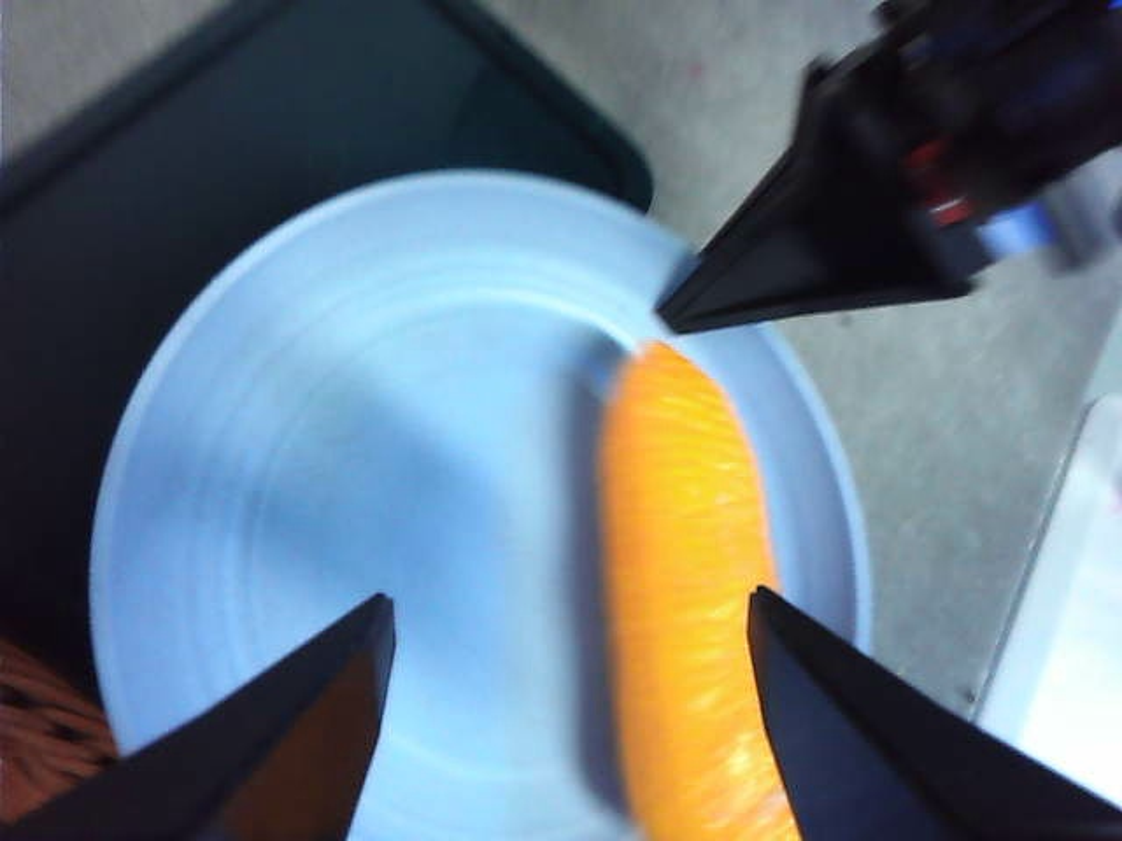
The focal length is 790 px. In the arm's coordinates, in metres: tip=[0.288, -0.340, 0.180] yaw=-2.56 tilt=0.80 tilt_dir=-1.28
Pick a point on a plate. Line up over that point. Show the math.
Plate: pixel (363, 419)
Going straight down, the gripper lands at: (458, 683)
Offset right in the image: about -0.035 m
Offset up in the image: about 0.074 m
Image right, in the arm's axes = (cos(yaw), sin(yaw)) = (cos(-2.56), sin(-2.56)) = (-0.836, -0.549)
Image up, in the arm's axes = (-sin(yaw), cos(yaw)) = (0.549, -0.836)
Move = offset right * image right + offset up * image up = -0.035 * (-0.836, -0.549) + 0.074 * (0.549, -0.836) = (0.070, -0.043) m
Target = tip + move = (0.288, -0.340) + (0.070, -0.043) = (0.358, -0.383) m
Length of the move = sqrt(0.070^2 + (-0.043)^2) = 0.082 m
Lined up to begin with (within 0.02 m)? 0.082 >= 0.02, so no
